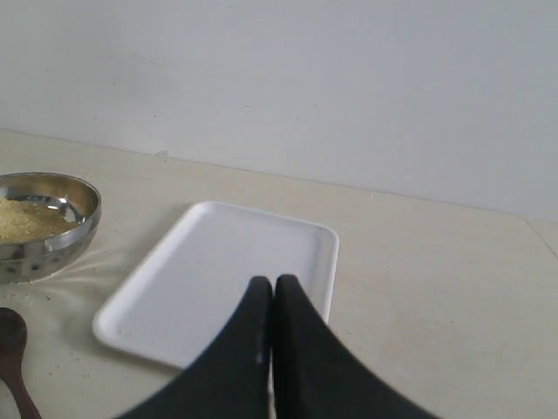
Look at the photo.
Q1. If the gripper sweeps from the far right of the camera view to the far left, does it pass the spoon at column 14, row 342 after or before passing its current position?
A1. after

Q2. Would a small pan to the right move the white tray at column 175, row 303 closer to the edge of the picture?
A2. yes

